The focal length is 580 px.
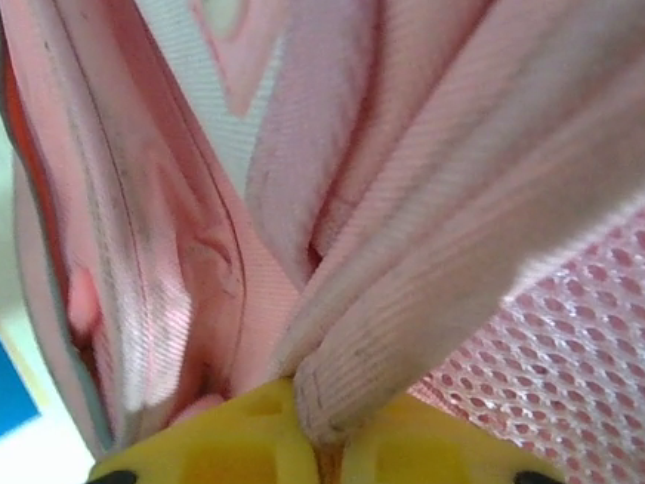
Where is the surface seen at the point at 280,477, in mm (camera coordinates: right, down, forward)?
(-5, 26, 66)

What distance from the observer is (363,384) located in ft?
0.236

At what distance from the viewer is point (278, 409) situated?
8.1 cm

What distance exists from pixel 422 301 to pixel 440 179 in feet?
0.046

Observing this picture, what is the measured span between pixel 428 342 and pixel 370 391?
10 millimetres

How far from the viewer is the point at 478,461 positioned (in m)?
0.068

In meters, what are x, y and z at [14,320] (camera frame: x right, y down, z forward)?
(-0.338, 0.086, 0.637)

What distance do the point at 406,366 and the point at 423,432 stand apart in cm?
1.1

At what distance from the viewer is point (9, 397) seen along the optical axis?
2.106 feet

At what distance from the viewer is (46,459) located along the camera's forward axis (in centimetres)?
67.1

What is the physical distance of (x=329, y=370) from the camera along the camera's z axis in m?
0.076

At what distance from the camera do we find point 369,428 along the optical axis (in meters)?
0.075

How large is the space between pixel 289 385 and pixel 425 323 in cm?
2.9

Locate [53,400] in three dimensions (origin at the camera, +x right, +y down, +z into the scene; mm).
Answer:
(-305, 179, 667)

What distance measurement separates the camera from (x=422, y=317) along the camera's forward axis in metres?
0.067

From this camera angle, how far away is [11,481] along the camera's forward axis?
651 millimetres

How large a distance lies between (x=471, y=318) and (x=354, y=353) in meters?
0.015
